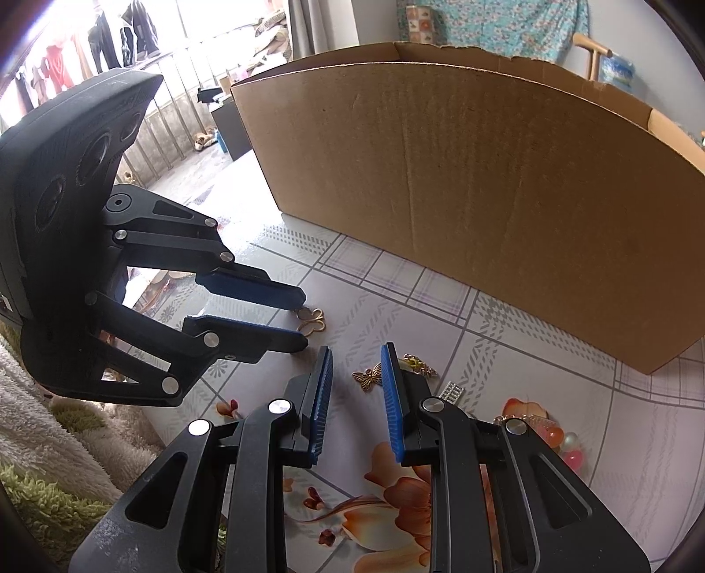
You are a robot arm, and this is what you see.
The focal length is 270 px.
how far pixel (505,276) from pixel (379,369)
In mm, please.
Approximately 77 millimeters
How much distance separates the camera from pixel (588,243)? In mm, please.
Approximately 74 millimeters
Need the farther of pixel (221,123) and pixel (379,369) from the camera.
Pixel (221,123)
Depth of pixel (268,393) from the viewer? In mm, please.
Approximately 128 millimeters
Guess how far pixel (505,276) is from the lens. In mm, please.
Approximately 120 millimeters
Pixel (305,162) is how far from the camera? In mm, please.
Approximately 144 millimeters
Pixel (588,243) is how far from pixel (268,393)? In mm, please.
Approximately 161 millimeters
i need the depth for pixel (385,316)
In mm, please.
Approximately 145 millimeters
